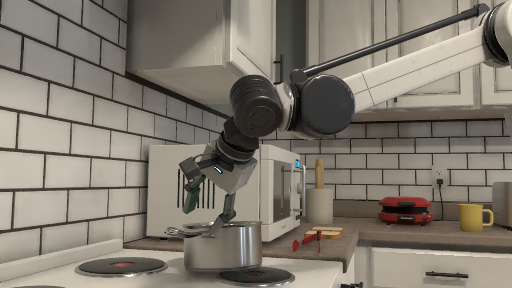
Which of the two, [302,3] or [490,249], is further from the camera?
[302,3]

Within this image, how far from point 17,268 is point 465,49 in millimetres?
931

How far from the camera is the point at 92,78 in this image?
1123 mm

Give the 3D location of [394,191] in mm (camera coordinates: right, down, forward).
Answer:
(703, 241, 2222)

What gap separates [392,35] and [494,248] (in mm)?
989

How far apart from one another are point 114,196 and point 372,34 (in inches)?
54.90

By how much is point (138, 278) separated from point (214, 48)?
2.124 feet

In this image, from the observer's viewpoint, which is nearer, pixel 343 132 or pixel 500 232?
pixel 500 232

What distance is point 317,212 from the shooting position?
6.264 feet

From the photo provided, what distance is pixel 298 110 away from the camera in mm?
653

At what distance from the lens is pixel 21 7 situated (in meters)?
0.901

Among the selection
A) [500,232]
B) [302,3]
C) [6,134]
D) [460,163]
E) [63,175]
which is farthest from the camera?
[302,3]

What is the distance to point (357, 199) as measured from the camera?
2.271 m

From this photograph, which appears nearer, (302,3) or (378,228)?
(378,228)

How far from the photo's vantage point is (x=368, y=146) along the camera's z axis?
2.275 meters

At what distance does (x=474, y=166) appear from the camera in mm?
2132

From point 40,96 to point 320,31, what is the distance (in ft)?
4.740

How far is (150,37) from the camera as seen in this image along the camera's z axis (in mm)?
1270

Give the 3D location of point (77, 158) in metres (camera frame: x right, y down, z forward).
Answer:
(-0.434, 0.035, 1.063)

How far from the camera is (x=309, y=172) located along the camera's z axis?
2347 mm

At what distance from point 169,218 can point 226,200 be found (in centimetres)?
62.0

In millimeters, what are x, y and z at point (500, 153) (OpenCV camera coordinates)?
(1178, 46, 2109)

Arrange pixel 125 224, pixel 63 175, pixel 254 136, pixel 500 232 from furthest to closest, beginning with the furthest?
1. pixel 500 232
2. pixel 125 224
3. pixel 63 175
4. pixel 254 136
